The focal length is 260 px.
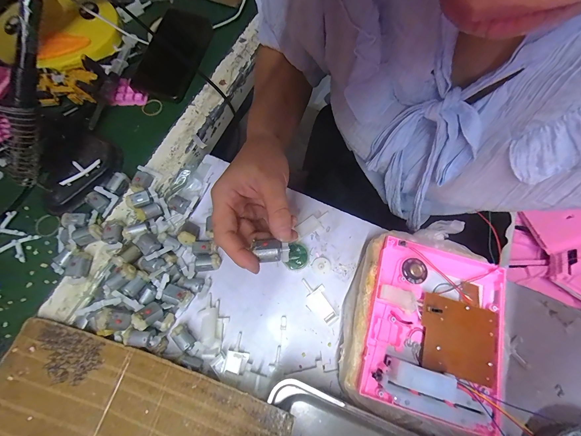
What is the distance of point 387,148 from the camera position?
0.824 feet

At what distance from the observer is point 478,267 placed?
289 mm

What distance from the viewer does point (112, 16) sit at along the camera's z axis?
0.47m

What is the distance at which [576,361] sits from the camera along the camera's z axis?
0.29 m

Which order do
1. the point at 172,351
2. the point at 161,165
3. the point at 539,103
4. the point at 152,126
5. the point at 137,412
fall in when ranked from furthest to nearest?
the point at 152,126, the point at 161,165, the point at 172,351, the point at 137,412, the point at 539,103

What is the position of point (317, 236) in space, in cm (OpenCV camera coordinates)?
(3.6, 2.4, 33.6)

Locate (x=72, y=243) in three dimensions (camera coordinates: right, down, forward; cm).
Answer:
(-25.4, 2.9, 29.8)

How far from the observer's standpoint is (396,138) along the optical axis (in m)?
0.24

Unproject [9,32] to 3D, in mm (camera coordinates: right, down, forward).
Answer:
(-453, -298, 413)

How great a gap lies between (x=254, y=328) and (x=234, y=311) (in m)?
0.03

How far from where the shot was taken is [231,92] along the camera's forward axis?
40.1cm

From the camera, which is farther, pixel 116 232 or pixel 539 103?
pixel 116 232

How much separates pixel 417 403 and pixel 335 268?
0.15 metres

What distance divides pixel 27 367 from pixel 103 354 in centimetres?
7.2

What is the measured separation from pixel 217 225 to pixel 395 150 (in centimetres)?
18.2

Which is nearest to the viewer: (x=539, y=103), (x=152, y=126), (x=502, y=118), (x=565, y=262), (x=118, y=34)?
(x=539, y=103)

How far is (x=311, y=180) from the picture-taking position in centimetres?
42.8

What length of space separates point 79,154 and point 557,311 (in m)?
0.65

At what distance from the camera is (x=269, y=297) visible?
1.015 feet

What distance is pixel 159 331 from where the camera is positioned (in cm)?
28.0

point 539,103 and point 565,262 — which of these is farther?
point 565,262

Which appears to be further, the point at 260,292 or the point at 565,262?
the point at 565,262

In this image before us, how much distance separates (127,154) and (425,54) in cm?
37.2
